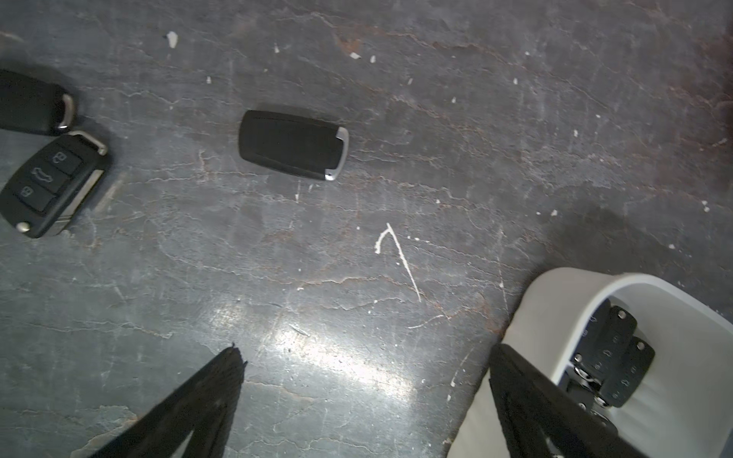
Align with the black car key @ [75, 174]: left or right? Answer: Left
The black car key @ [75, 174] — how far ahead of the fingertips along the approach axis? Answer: 0.097 metres
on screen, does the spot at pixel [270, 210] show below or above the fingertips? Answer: Above
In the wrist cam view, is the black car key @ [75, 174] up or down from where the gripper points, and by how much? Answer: 0.038 metres up
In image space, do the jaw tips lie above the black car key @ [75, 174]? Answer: No
